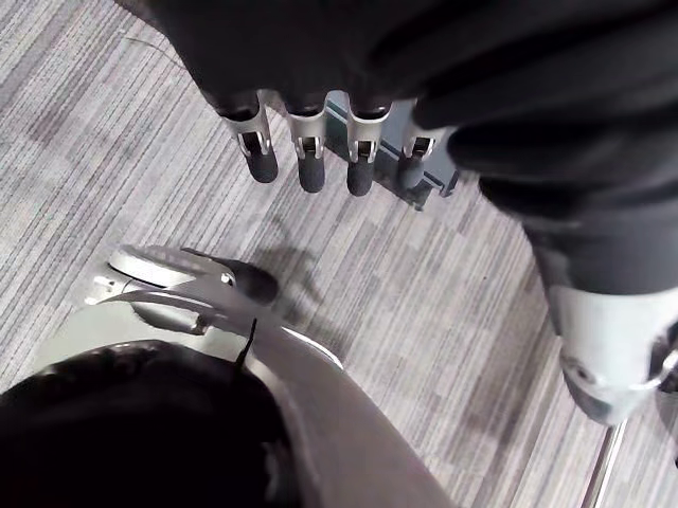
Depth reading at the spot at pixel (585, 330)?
Close to 9.2 cm.
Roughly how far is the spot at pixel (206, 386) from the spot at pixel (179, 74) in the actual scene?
Just about 56.8 cm.
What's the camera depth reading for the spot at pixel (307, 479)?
The camera is 10.5 cm from the spot at pixel (307, 479).
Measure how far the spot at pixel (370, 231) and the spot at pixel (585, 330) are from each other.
~51.5 cm
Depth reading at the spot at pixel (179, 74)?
I'd estimate 51.8 cm.
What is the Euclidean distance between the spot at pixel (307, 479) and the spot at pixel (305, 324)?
~46.9 cm
